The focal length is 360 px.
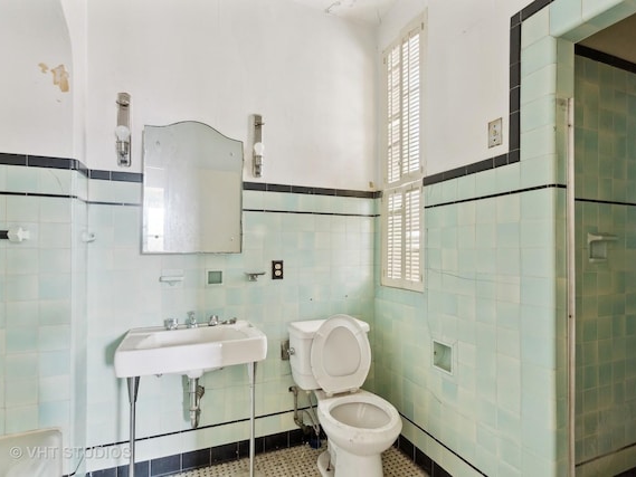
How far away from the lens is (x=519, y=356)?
1.45 metres

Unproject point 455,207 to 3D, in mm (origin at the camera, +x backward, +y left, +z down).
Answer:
(-1814, -710, -161)

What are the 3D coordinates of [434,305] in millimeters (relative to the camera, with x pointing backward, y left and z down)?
(-1957, -646, 372)

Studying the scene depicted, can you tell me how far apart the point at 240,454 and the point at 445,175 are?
79.9 inches

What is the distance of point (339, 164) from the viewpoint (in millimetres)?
2483

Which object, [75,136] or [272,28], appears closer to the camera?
[75,136]

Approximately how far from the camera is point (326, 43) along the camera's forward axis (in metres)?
2.45

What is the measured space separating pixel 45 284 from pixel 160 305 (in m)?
0.53

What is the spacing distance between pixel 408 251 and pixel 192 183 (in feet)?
4.45

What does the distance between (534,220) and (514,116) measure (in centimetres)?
45

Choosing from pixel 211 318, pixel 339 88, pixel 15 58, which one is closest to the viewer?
pixel 15 58

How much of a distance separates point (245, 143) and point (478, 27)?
140 cm

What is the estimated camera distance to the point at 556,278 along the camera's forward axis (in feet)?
4.33

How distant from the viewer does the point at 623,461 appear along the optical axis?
1.83 meters

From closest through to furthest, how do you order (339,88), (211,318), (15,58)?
(15,58) < (211,318) < (339,88)

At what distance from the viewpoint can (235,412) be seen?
2.17 metres

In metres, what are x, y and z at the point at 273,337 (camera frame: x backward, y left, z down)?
(-2.26, 0.28, 0.63)

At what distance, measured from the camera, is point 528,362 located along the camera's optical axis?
1.41m

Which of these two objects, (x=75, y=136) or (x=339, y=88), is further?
(x=339, y=88)

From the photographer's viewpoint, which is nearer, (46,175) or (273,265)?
(46,175)

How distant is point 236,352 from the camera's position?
1.75 m

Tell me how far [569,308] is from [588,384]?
728 millimetres

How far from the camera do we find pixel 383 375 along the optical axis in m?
2.43
